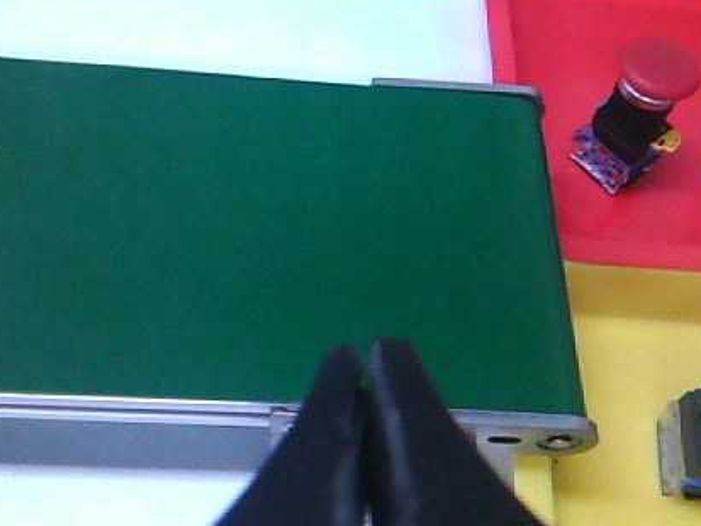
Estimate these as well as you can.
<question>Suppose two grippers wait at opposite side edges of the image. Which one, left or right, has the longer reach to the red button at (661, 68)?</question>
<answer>left</answer>
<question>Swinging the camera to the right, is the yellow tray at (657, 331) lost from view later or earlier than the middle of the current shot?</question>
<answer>later</answer>
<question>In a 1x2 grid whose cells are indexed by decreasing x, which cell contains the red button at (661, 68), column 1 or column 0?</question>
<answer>column 0</answer>
